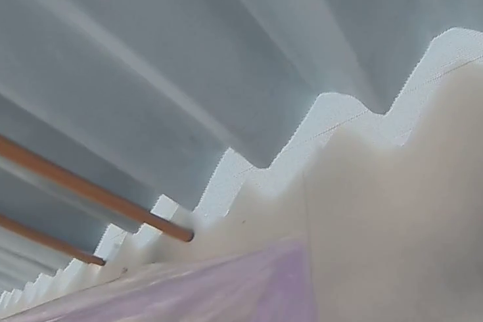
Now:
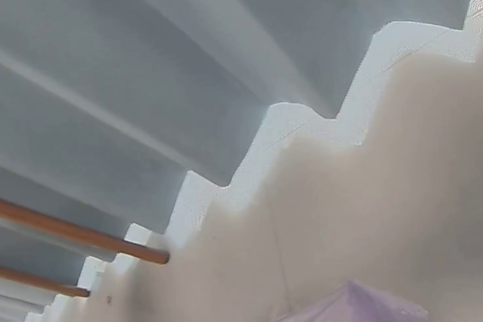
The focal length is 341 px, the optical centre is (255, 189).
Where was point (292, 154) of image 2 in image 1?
[335, 146]
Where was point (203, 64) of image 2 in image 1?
[258, 45]
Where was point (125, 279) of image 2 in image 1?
[143, 253]
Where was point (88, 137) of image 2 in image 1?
[131, 103]
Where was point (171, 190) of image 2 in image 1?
[207, 166]
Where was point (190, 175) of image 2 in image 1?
[229, 154]
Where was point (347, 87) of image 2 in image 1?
[401, 85]
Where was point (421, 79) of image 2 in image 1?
[474, 89]
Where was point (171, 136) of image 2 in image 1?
[216, 112]
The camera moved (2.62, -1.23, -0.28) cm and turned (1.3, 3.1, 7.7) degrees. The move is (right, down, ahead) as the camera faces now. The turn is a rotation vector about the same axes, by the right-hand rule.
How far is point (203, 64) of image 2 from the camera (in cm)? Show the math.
In image 1: (258, 45)
Lens distortion: too large to triangulate
Depth by eye ~ 45.2 cm
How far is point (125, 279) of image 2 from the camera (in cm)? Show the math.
In image 1: (143, 253)
Lens distortion: too large to triangulate
Depth by eye ~ 70.9 cm
